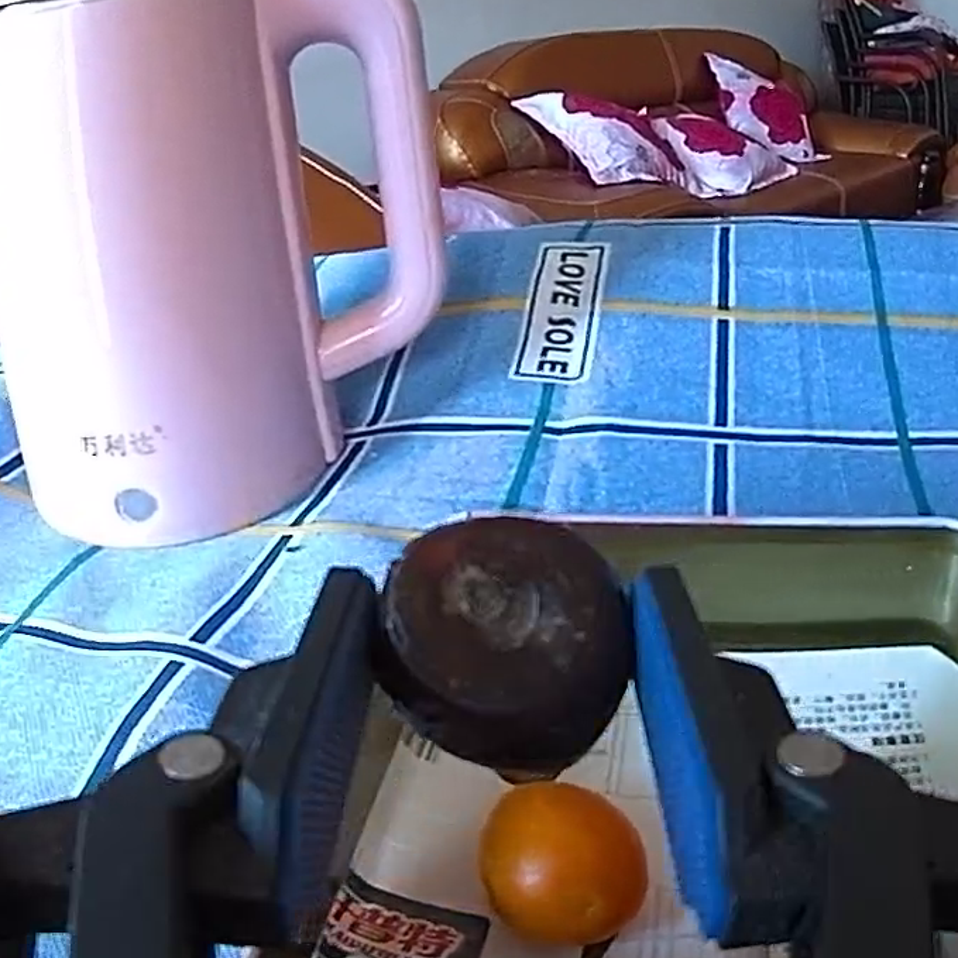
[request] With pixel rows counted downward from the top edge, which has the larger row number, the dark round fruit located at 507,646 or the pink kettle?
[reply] The dark round fruit
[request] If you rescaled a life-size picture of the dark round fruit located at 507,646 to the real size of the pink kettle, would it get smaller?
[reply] No
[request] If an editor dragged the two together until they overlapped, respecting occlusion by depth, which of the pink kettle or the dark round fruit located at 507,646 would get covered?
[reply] The pink kettle
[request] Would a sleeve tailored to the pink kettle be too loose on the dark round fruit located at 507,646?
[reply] Yes
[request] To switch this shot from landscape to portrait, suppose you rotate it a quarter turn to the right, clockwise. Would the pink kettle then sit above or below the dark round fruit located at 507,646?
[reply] Above
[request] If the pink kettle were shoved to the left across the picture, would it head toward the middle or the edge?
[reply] The edge
